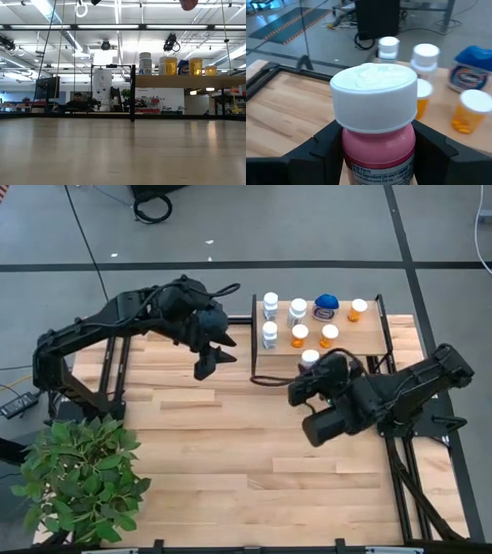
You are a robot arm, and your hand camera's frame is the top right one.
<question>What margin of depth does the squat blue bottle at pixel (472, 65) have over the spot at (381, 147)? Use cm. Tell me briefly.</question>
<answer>22.9 cm farther.</answer>
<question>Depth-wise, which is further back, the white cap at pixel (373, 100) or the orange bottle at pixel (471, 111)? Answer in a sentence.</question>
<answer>The orange bottle is the more distant one.</answer>
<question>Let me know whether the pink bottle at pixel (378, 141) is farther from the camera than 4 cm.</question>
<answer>yes</answer>
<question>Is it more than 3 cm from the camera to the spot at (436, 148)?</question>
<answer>yes</answer>
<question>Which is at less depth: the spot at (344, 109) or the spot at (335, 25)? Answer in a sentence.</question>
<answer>The spot at (344, 109) is nearer.</answer>
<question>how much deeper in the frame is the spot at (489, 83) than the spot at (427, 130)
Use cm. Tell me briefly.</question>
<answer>About 23.1 cm.</answer>
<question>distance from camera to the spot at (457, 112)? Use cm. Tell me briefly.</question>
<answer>28.3 cm.</answer>
